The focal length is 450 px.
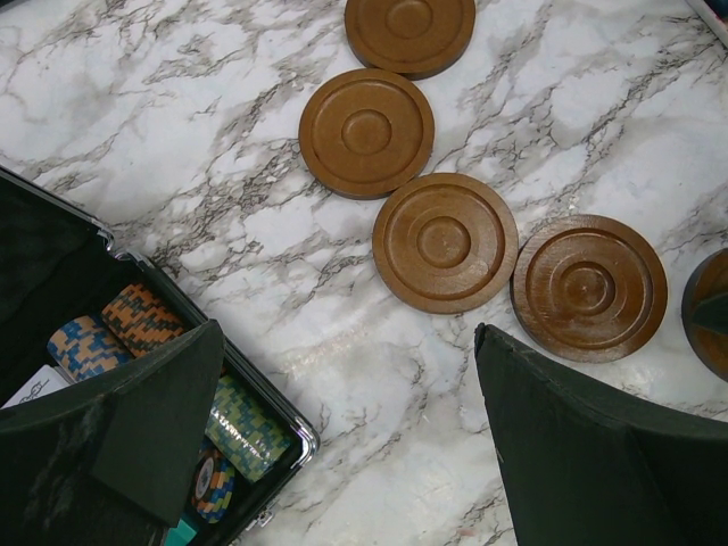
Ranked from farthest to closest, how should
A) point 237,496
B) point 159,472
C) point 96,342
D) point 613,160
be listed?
point 613,160 > point 96,342 > point 237,496 > point 159,472

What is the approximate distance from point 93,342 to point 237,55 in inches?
10.48

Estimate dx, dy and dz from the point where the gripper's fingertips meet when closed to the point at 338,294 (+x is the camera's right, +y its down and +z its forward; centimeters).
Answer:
(-1.6, -0.7, 20.0)

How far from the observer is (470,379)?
33.1cm

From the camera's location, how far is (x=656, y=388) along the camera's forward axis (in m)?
0.319

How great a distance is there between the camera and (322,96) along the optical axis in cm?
36.4

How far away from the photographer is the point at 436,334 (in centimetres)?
33.8

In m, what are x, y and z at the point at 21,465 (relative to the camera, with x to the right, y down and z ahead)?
(-0.049, 0.027, 0.063)

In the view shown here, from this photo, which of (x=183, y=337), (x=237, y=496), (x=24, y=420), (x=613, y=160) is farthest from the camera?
(x=613, y=160)

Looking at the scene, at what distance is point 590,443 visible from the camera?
0.243 ft

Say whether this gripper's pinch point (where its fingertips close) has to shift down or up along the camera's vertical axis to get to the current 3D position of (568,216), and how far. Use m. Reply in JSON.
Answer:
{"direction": "up", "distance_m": 0.065}

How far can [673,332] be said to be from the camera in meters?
0.324

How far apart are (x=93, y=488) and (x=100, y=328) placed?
288mm

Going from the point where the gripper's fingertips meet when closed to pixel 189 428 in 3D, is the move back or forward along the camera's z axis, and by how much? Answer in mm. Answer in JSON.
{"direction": "back", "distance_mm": 28}

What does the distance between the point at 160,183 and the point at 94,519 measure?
13.58 inches

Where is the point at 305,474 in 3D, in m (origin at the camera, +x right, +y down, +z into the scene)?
(-0.046, 0.146, 0.330)

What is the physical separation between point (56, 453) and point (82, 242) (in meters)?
0.301

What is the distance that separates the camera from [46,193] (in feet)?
0.924

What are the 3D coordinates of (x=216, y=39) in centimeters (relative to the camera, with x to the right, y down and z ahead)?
(-13.4, -21.3, 39.4)

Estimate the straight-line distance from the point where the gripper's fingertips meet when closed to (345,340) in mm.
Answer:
196

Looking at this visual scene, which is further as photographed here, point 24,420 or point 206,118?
point 206,118

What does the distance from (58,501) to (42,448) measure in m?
0.010

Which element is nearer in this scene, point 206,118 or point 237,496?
point 237,496

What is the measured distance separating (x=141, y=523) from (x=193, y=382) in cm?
3.7

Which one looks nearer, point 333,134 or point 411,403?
point 411,403

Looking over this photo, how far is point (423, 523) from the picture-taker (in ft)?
1.043

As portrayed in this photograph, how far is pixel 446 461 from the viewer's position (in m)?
0.323
